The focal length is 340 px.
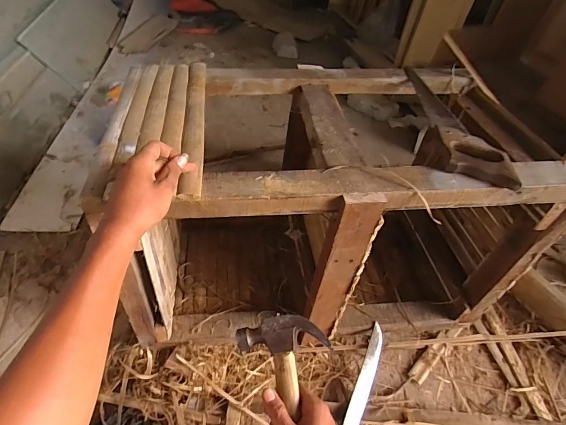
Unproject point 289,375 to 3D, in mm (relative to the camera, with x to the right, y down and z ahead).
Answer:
(7, 204, 433)

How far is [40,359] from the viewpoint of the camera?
0.834 ft

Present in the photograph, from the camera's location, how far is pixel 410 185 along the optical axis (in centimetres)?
50.5

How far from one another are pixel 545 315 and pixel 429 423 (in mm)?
422

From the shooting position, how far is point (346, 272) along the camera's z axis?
0.601m

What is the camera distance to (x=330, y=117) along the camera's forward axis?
0.652m

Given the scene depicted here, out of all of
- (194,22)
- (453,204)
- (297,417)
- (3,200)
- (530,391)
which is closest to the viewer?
(297,417)

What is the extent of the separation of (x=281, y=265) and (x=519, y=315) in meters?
0.608

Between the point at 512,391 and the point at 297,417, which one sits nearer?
the point at 297,417

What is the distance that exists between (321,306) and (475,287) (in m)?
0.366

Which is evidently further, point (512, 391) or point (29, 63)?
point (29, 63)

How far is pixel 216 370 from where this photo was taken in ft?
2.356

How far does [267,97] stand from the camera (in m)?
1.540

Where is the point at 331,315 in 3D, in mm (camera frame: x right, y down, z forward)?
(95, 206, 699)

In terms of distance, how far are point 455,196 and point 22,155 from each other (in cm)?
129.7

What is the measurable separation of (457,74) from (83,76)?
5.019ft

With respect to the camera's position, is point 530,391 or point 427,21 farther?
point 427,21

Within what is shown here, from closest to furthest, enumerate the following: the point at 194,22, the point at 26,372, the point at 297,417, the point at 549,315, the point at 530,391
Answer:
the point at 26,372, the point at 297,417, the point at 530,391, the point at 549,315, the point at 194,22

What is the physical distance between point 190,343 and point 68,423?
0.511m

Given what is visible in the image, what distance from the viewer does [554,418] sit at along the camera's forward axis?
0.743m

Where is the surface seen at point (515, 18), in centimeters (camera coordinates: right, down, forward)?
(110.0, -92.3, 170.7)

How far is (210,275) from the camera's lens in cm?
90.7

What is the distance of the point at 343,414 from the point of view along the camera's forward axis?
0.708 m
